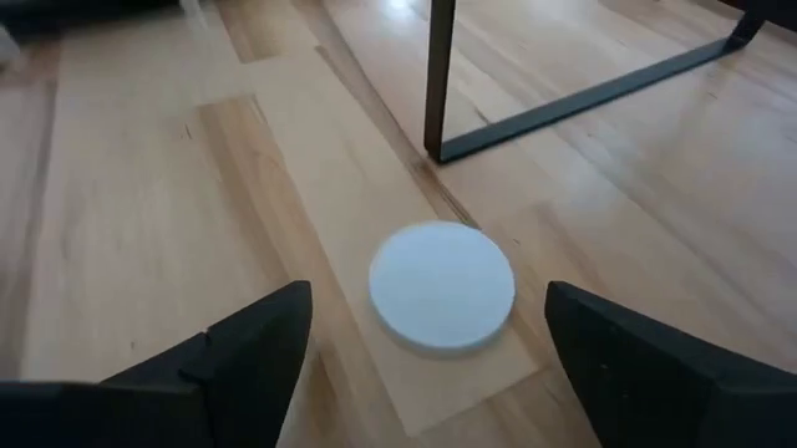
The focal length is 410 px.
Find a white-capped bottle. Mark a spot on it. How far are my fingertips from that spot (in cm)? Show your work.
Where the fingertips would meet: at (435, 294), depth ≈ 10.9 cm
White-capped bottle: at (443, 285), depth ≈ 12.7 cm
Ahead = object depth − fingertip depth = 12.7 − 10.9 = 1.8 cm
Right of the fingertips ≈ 0.5 cm
Down from the fingertips ≈ 0.0 cm
Distance = √(ahead² + right² + down²) = √(1.8² + 0.5² + 0.0²) = 1.9 cm
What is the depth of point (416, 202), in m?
0.15
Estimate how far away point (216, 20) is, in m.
0.26
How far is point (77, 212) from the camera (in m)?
0.15
